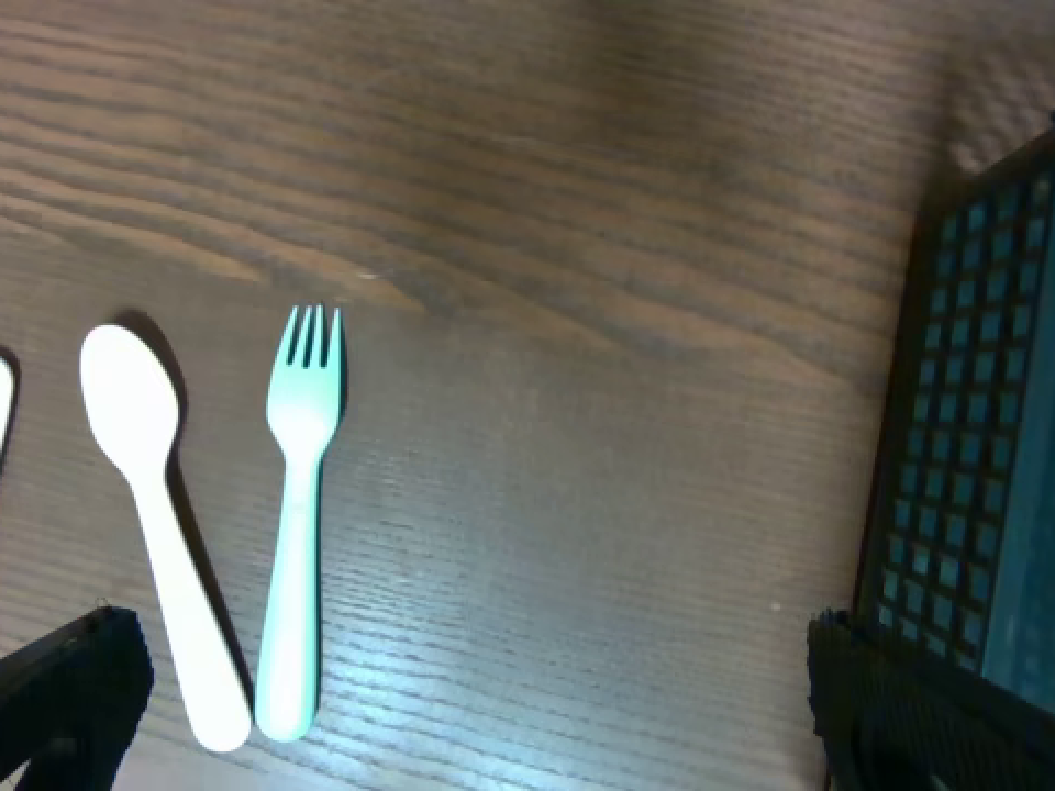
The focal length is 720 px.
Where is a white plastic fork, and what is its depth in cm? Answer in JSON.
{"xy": [304, 385], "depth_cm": 25.6}
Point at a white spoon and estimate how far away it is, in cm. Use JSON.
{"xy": [128, 394], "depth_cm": 25.8}
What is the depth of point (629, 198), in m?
0.264
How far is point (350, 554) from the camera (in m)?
0.266
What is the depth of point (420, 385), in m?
0.266
